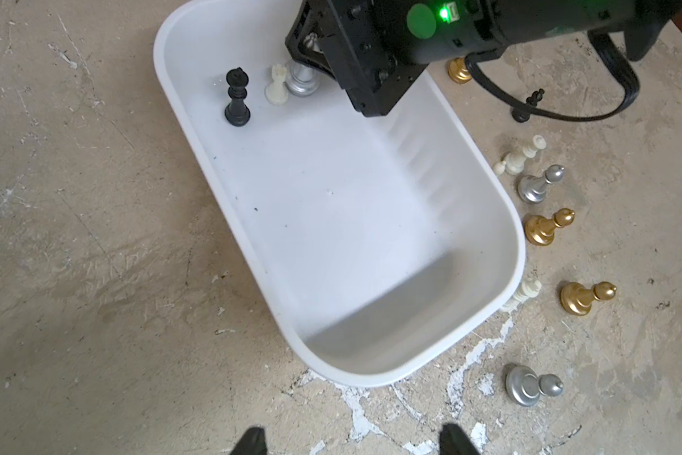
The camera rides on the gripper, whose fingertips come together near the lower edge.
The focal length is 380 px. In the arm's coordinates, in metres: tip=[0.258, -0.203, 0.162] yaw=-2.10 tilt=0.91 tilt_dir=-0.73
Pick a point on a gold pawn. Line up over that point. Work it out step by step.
Gold pawn: at (575, 295)
Where the gripper would land: (293, 427)
Offset right in the image ≈ 0.214 m
Offset up in the image ≈ 0.086 m
Image right, in the arm's axes = (cos(yaw), sin(yaw)) = (cos(-2.10), sin(-2.10)) = (-0.505, -0.863)
Image up, in the arm's axes = (-sin(yaw), cos(yaw)) = (0.863, -0.505)
Move = offset right * image right + offset up * image up = 0.214 * (-0.505, -0.863) + 0.086 * (0.863, -0.505) = (-0.034, -0.228) m
New position = tip + move = (0.258, -0.203) + (-0.034, -0.228) = (0.224, -0.431) m
Distance to move = sqrt((-0.034)^2 + (-0.228)^2) = 0.231 m
Lined up already (within 0.02 m)? 0.231 >= 0.02, so no
